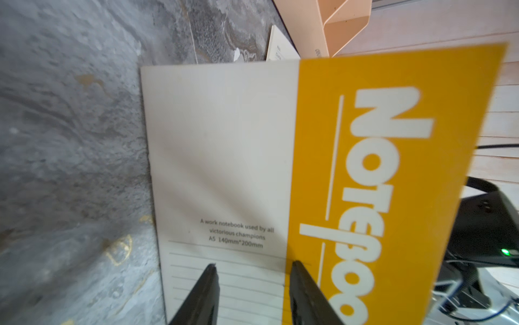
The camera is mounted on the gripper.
Input: How much higher or lower than the tool line is the yellow-and-white cover near x=310, y=159, as seen by the wrist camera?
Output: 0.06 metres up.
Input: In this picture, the yellow-and-white cover near x=310, y=159 is left of the gripper or right?
Output: Right.
Input: If I'm looking through this camera, how far away is the yellow-and-white cover near x=310, y=159?
Output: 0.08 metres.
